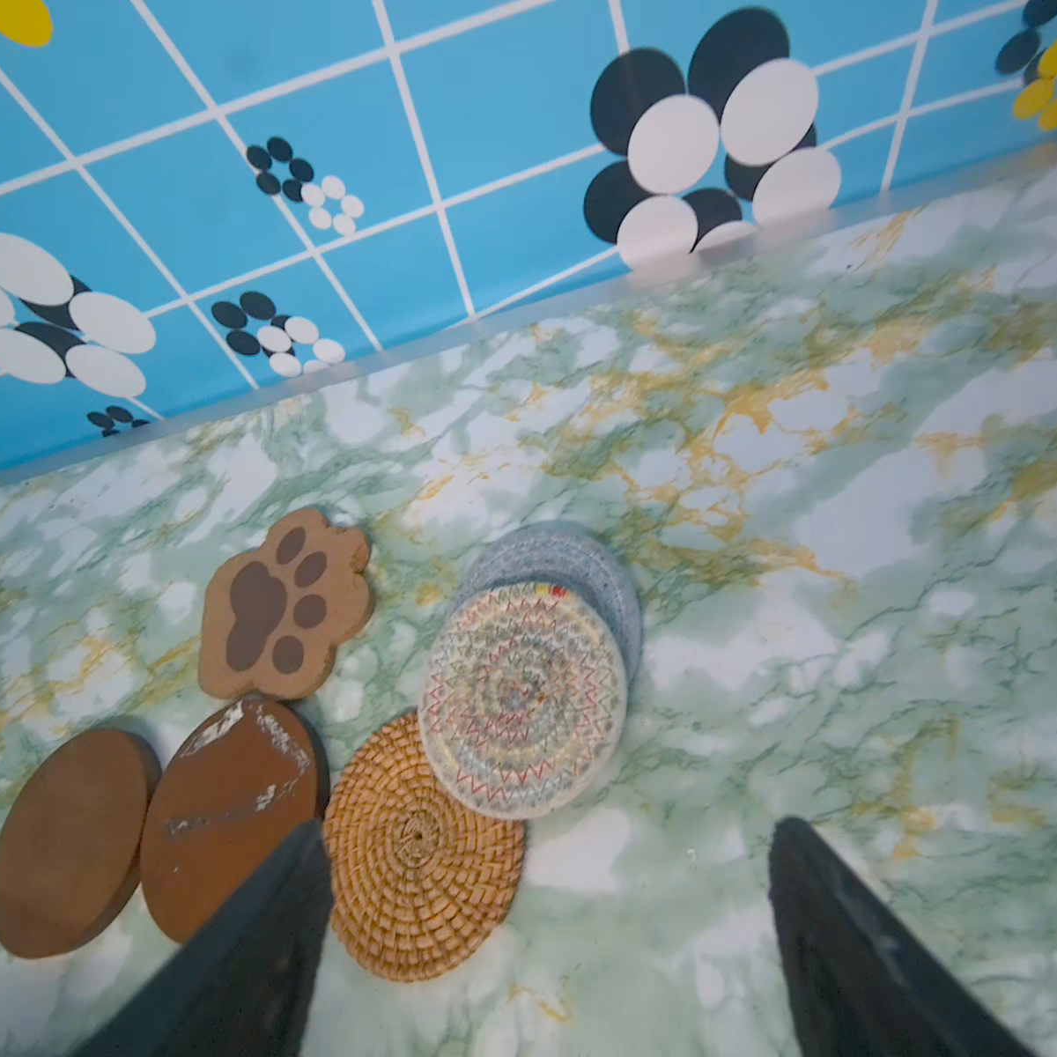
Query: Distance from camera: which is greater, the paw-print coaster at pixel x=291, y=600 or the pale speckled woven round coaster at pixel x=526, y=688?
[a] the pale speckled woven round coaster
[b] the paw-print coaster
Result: b
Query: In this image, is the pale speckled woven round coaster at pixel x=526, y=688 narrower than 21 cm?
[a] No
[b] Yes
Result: b
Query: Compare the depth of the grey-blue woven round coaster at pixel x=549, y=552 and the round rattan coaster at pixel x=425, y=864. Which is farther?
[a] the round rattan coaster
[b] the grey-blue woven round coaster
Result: b
